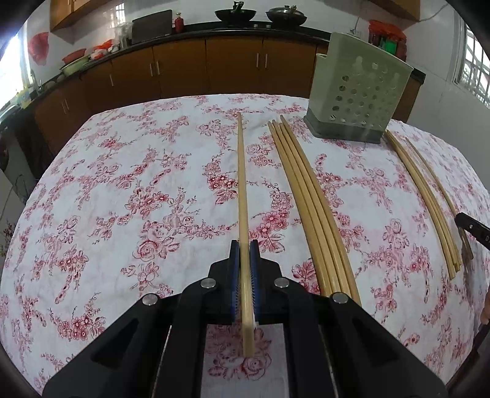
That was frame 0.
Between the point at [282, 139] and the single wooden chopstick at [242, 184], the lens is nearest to the single wooden chopstick at [242, 184].
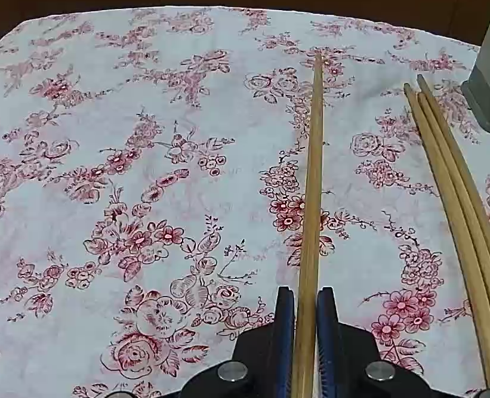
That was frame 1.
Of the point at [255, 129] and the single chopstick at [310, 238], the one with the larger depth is the point at [255, 129].
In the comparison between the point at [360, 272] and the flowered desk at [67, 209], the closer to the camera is the point at [360, 272].
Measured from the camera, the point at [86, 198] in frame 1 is 16.5 centimetres away.
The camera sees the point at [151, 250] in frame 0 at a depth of 12.7 centimetres.
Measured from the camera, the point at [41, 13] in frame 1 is 137.0 centimetres away.
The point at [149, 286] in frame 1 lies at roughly 13.6 centimetres from the camera.
